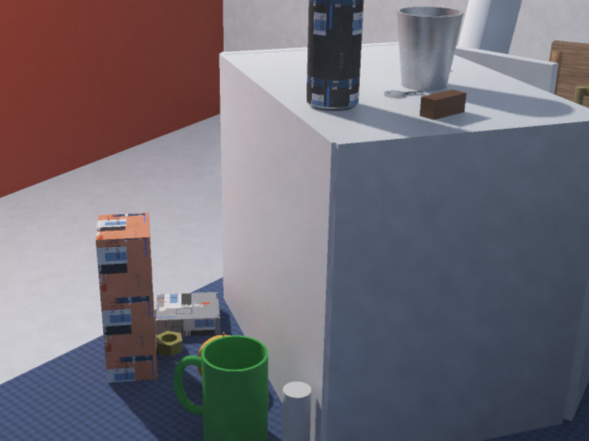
Straight-line distance, the mug at x=230, y=390 to the cup at x=427, y=45? [millimeters] Number only.
=> 415
Give me the depth of the block at x=443, y=104. [millimeters] Number only.
=> 802
Please determine how far apart the box at x=127, y=296 and the block at x=443, y=104 are. [millimeters] Number only.
=> 424
Depth to point x=559, y=52, please. [millimeters] Number only.
=> 2585
